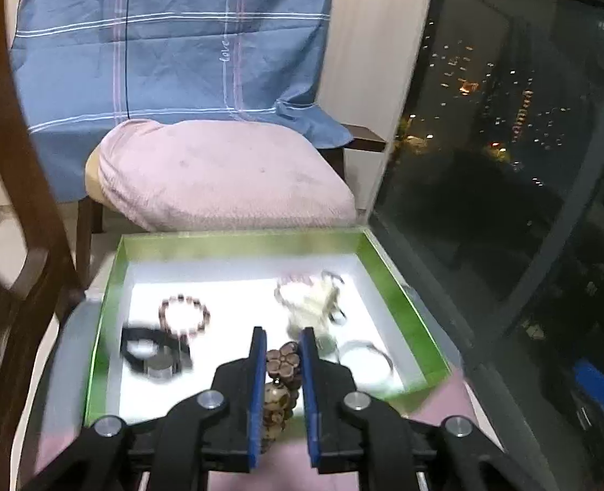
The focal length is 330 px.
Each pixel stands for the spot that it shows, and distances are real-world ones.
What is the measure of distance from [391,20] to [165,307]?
109.1 cm

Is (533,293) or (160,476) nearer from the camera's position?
(160,476)

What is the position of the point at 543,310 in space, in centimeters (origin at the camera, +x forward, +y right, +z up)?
(62.8, 58.0, -15.0)

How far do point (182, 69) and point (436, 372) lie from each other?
0.92 meters

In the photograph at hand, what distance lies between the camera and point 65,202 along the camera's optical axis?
2.339 feet

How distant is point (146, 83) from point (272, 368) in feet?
2.98

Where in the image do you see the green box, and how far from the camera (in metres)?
[107,297], 0.248 metres

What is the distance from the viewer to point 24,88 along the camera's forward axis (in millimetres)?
557

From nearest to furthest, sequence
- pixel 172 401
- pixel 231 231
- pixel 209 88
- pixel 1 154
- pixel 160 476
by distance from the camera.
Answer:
pixel 160 476 < pixel 1 154 < pixel 172 401 < pixel 231 231 < pixel 209 88

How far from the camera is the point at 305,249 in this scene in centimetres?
38.0

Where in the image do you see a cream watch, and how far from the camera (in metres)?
(312,304), 0.304 metres

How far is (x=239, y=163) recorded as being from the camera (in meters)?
0.48

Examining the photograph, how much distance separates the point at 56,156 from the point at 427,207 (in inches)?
44.58

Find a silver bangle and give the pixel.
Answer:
(365,358)

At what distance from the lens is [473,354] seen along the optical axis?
818mm

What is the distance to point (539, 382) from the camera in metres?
0.61

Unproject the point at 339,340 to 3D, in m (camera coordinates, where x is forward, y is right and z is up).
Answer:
(0.337, 0.040, -0.100)

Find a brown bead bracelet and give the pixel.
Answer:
(281, 367)

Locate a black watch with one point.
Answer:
[153, 358]

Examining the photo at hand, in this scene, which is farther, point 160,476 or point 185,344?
point 185,344

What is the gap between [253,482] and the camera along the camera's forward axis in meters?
0.21

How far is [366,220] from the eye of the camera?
139.6 cm
